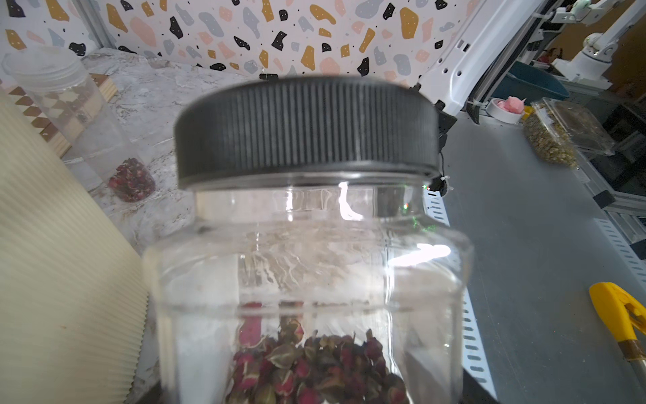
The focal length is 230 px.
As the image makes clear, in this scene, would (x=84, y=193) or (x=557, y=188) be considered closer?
(x=84, y=193)

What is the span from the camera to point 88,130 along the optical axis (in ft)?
0.844

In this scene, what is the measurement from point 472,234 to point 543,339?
163mm

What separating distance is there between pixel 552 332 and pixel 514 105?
592mm

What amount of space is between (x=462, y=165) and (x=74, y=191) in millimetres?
630

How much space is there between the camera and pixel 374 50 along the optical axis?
1.877ft

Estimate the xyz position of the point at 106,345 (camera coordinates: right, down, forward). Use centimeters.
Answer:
(-16.0, 9.5, 16.9)

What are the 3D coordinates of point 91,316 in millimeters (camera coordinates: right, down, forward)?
(-158, 69, 157)

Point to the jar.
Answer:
[308, 262]

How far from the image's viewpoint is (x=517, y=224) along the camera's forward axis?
441mm

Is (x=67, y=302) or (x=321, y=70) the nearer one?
(x=67, y=302)

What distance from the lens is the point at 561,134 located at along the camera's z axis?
0.548 metres

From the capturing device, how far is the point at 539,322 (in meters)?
0.334

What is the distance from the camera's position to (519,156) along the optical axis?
1.893ft

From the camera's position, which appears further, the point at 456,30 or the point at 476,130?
the point at 476,130

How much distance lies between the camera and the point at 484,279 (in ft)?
1.188

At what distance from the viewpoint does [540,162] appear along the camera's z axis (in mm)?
577

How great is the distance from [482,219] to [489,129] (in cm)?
34.4
